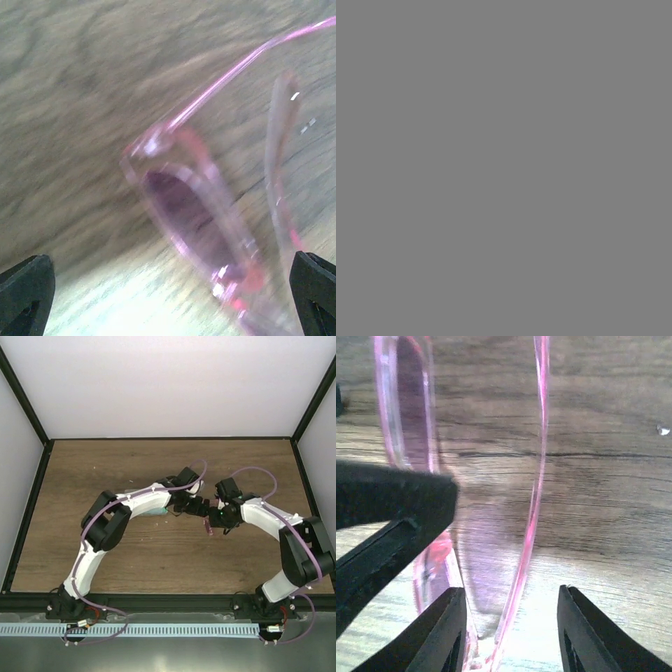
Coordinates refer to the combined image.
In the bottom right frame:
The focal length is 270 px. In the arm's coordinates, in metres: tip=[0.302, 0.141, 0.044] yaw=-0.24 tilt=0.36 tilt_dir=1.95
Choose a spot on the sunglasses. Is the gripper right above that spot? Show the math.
Sunglasses: pixel (532, 511)
Going straight down, the gripper lands at: (525, 569)
Offset right in the picture ≈ 0.004 m
Offset up in the picture ≈ 0.028 m
Picture right, in the arm's axes = (cos(yaw), sin(yaw)) = (cos(-0.24), sin(-0.24)) = (0.971, -0.238)
Picture up, in the arm's axes = (-sin(yaw), cos(yaw)) = (0.238, 0.971)
Move = offset right × picture right + offset up × picture up = 0.004 × (0.971, -0.238) + 0.028 × (0.238, 0.971) = (0.011, 0.026) m
Target = tip + move = (0.302, 0.141) + (0.011, 0.026) = (0.313, 0.167) m
Distance to move = √(0.011² + 0.026²) = 0.028 m
Lined up (within 0.02 m)? 0.028 ≥ 0.02, so no
